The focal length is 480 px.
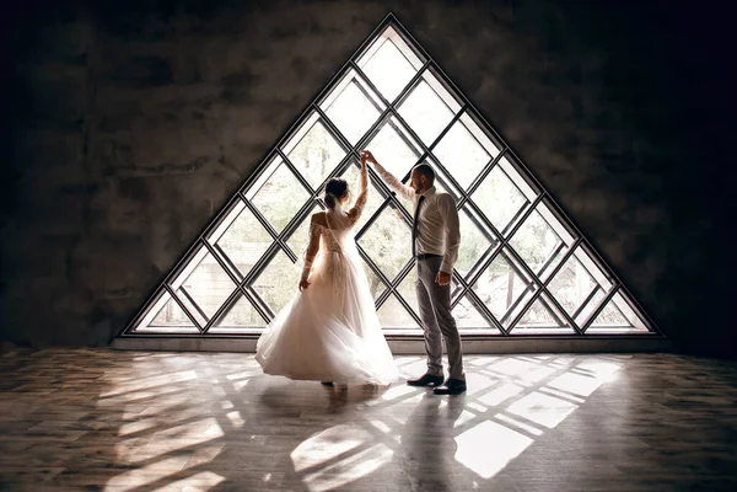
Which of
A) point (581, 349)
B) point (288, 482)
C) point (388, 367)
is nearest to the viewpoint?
point (288, 482)

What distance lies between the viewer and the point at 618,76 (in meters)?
4.34

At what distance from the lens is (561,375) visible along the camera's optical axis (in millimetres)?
3543

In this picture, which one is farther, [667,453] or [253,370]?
[253,370]

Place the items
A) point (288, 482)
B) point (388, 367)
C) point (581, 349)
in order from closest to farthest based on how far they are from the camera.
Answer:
point (288, 482)
point (388, 367)
point (581, 349)

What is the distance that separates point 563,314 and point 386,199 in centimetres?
188

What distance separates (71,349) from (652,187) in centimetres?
537

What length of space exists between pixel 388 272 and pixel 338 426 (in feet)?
6.28

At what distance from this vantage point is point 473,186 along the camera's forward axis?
167 inches

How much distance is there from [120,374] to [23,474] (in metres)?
1.53

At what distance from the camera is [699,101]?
14.2 ft

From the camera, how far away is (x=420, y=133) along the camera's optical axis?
13.9ft

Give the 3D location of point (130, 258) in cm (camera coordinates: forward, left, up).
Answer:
(428, 213, -12)

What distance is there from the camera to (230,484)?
1.91m

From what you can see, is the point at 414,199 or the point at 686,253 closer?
the point at 414,199

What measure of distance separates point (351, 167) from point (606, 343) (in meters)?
2.76

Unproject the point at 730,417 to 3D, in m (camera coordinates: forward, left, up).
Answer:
(2.73, -2.07, -0.98)

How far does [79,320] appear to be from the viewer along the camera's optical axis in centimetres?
427

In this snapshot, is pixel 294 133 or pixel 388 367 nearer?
pixel 388 367

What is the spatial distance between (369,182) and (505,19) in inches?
76.9

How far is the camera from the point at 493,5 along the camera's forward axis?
171 inches

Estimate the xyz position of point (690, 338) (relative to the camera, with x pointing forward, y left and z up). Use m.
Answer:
(4.29, -2.90, -0.83)

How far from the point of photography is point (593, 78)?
4348 mm
